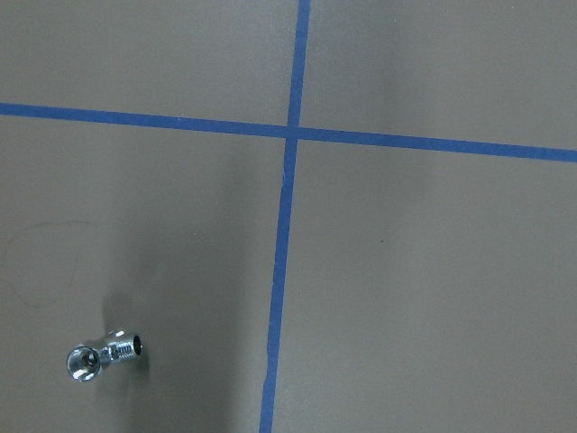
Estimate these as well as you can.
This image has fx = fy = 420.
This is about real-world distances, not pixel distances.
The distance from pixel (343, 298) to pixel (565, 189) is 21 cm.
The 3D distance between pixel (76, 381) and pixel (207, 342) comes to 11 cm.
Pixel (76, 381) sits 34 cm from the camera.
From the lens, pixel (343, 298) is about 34 cm away.
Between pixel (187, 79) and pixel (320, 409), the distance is 29 cm.
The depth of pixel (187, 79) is 35 cm.
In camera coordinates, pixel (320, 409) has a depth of 34 cm.
